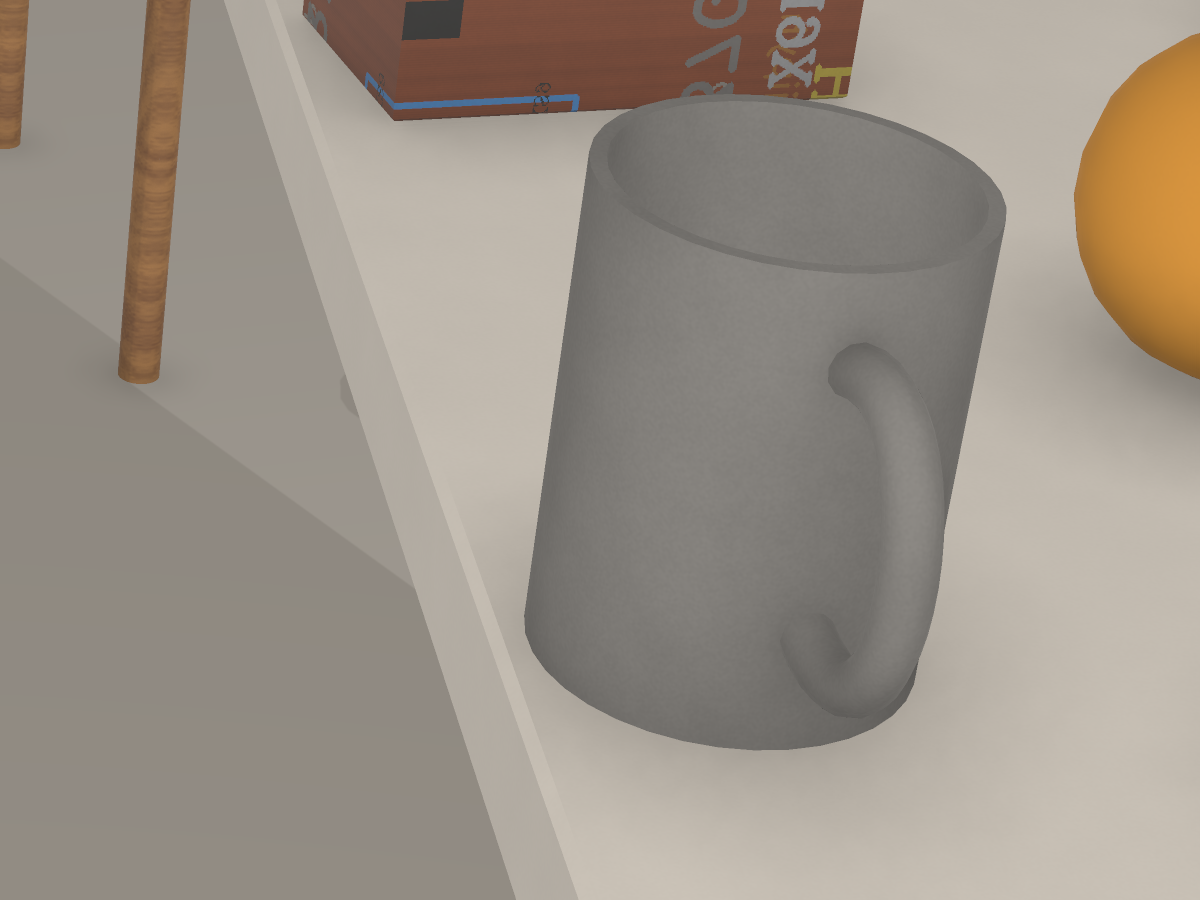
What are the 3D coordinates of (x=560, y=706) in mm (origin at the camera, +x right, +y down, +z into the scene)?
(-7, 44, 650)

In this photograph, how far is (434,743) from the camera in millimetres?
2197

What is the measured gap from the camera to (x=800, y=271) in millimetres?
603

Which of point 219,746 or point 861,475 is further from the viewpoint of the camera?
point 219,746

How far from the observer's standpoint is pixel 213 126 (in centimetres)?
293.1

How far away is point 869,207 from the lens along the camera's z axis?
0.667 metres

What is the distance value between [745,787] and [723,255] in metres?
0.093

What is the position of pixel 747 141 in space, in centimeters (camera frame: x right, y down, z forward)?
(2.6, -5.4, 66.5)

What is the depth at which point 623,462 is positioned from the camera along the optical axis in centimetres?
63.0

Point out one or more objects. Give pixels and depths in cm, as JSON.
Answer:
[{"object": "mug", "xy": [758, 417], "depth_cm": 61.5}]

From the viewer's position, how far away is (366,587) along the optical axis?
7.690ft

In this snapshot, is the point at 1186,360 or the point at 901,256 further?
the point at 1186,360

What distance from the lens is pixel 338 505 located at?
2.430 m

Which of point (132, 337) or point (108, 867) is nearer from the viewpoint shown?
point (108, 867)

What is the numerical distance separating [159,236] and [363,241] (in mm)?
1707

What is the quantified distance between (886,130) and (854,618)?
8.7 centimetres

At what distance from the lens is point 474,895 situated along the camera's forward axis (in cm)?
206.8

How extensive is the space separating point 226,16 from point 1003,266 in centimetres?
235.2
